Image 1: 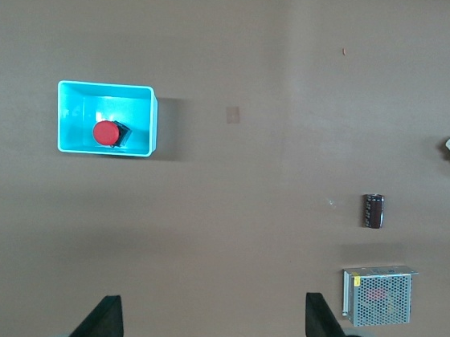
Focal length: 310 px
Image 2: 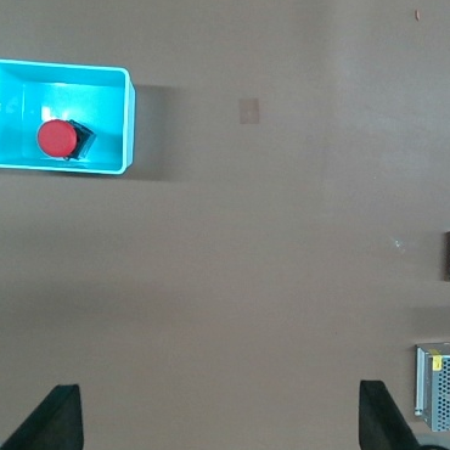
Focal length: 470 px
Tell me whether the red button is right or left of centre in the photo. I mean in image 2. left
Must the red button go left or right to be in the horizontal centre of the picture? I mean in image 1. right
